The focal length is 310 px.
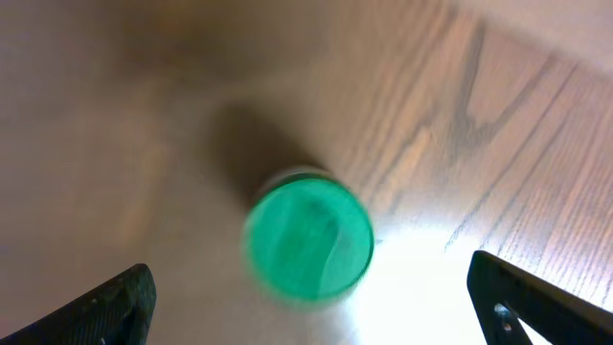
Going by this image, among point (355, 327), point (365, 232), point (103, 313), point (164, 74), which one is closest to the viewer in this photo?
point (103, 313)

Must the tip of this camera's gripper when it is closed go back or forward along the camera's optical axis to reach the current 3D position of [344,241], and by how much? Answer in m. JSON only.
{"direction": "forward", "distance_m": 0.053}

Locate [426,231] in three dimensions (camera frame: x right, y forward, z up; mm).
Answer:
(97, 245, -48)

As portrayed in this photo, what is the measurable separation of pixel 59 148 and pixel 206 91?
115 millimetres

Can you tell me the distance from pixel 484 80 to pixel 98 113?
0.289 meters

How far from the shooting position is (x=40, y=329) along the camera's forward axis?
6.4cm

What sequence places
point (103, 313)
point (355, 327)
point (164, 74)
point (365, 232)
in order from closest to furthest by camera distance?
point (103, 313) → point (365, 232) → point (164, 74) → point (355, 327)

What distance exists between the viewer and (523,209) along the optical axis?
0.810ft

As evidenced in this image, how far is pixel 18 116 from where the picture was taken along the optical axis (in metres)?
0.221

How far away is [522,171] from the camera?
0.244m

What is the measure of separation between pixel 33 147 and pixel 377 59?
260 millimetres

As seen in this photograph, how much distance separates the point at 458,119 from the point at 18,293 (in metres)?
0.360

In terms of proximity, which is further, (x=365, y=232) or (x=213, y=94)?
(x=213, y=94)

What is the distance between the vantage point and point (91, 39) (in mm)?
219

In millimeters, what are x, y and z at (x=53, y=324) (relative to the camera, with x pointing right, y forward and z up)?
(-53, 65, -33)

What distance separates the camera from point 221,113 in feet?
0.750

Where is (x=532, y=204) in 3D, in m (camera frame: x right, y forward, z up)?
(0.183, 0.247, -0.027)

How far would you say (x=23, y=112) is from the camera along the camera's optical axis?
0.726 ft

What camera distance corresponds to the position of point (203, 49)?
0.734 feet

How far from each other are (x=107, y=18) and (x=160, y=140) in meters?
0.092

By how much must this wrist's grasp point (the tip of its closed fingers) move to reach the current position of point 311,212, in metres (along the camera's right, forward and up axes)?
(0.004, 0.051, 0.016)

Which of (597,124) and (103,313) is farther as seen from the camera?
(597,124)

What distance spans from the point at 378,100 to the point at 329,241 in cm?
12.9

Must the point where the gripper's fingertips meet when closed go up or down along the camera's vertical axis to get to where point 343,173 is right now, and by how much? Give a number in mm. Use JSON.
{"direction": "up", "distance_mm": 33}

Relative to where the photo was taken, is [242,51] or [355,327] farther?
[355,327]

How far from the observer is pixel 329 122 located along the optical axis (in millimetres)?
233

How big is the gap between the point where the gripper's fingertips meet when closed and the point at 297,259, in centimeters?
5.4
